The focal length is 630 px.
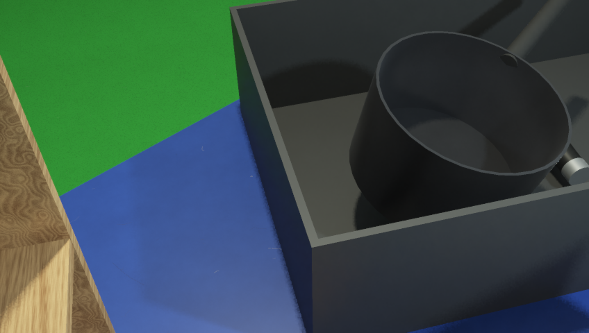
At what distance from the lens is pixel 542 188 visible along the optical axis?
0.783m

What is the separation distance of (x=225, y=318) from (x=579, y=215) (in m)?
0.363

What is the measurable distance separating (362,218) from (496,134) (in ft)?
0.605

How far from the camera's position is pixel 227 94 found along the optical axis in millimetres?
1987

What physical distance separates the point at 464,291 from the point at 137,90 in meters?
1.592

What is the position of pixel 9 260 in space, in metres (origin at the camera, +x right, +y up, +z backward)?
(-0.199, -0.066, -0.442)

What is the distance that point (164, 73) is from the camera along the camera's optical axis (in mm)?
2081

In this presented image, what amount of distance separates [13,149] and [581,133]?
73.0 centimetres

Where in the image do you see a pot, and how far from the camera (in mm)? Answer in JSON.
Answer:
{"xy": [458, 121], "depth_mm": 762}

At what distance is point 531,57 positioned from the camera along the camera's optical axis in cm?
96.8

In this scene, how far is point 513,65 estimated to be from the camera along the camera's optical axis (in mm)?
684

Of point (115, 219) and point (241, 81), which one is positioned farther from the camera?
point (241, 81)

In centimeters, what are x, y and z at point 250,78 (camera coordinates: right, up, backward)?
(-5.0, 10.0, -71.5)

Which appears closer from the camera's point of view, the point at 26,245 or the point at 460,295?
the point at 26,245

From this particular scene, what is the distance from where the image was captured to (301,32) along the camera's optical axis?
837mm

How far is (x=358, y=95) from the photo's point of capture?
929 mm

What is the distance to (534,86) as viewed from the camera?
26.56 inches

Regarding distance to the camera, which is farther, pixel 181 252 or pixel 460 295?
pixel 181 252
